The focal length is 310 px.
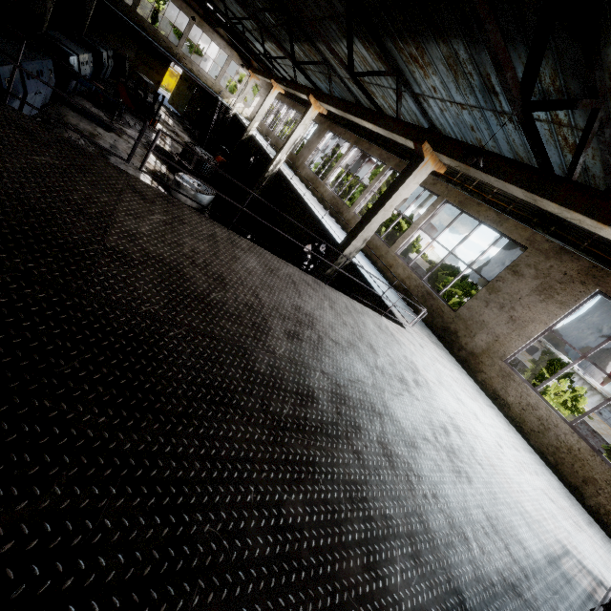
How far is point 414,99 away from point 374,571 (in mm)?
13530

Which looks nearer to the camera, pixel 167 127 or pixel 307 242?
pixel 307 242

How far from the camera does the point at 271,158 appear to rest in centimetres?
1902

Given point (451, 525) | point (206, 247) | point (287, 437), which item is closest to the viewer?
point (287, 437)

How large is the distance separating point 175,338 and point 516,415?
8.42 metres

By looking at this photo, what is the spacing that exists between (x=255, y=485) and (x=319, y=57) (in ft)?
66.8

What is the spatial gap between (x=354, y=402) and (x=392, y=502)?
979 mm

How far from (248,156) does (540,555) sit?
3426cm

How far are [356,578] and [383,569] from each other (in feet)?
0.89

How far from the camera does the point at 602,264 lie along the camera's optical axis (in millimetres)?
7207

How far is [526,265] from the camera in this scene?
8.48m

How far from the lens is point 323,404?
9.27 feet

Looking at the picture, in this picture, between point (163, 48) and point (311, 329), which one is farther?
point (163, 48)

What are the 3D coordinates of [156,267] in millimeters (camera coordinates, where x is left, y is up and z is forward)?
(1315, 332, 2689)

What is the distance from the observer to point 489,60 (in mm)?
6852

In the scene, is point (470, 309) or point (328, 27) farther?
point (328, 27)

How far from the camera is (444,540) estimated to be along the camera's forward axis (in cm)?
252

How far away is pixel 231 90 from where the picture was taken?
52.1 m

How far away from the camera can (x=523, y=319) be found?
8.08 m

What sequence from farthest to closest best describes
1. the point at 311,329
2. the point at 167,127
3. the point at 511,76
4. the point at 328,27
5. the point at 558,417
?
the point at 167,127 → the point at 328,27 → the point at 558,417 → the point at 511,76 → the point at 311,329

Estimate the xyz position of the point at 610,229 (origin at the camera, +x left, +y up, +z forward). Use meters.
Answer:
(-4.97, 1.24, 4.98)

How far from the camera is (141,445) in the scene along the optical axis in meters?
1.52

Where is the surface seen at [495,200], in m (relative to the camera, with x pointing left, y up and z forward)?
(-6.07, 3.36, 9.73)
